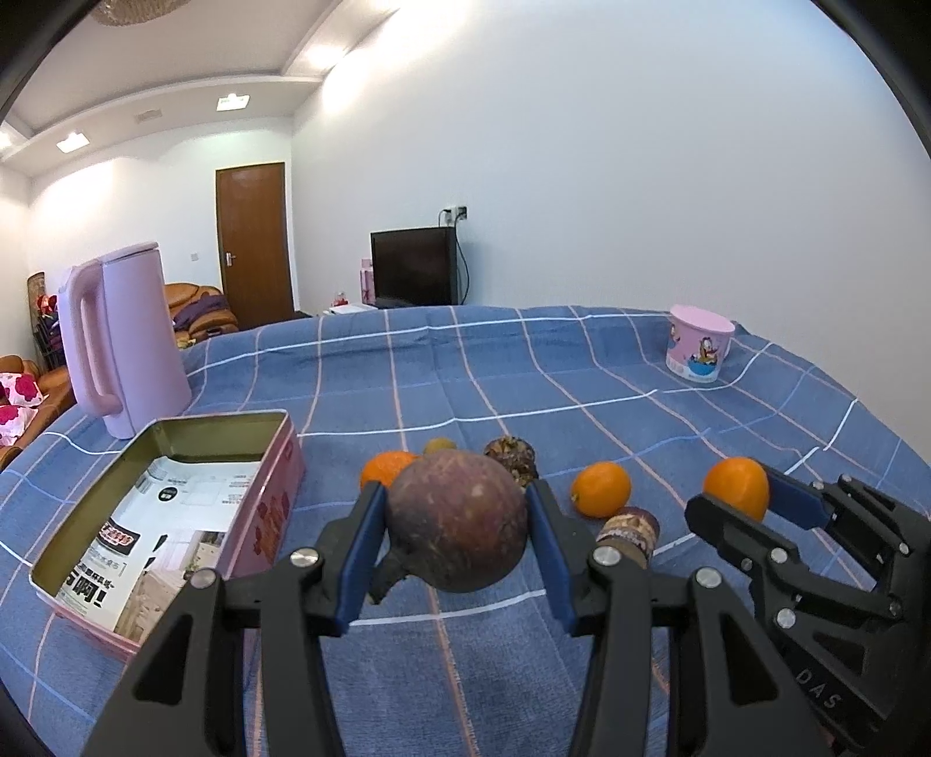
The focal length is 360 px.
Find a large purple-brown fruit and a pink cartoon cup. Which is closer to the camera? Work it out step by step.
Large purple-brown fruit: pixel (457, 510), depth ≈ 9.5 cm
Pink cartoon cup: pixel (699, 335), depth ≈ 38.0 cm
Compare the depths: 9.5 < 38.0
Closer: large purple-brown fruit
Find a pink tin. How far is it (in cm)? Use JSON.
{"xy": [240, 437], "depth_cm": 25.1}
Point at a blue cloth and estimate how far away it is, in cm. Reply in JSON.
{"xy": [486, 676], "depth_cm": 11.9}
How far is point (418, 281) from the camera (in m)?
1.838
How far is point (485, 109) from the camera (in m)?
1.267
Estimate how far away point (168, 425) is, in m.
0.237
